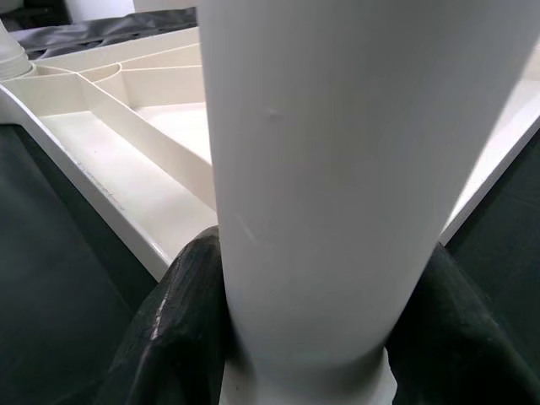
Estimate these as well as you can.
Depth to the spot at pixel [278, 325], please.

57 millimetres

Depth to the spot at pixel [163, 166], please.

215 millimetres

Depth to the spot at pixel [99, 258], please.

156 millimetres

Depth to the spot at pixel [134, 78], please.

289 millimetres

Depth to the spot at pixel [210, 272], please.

65 millimetres

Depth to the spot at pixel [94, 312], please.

133 millimetres

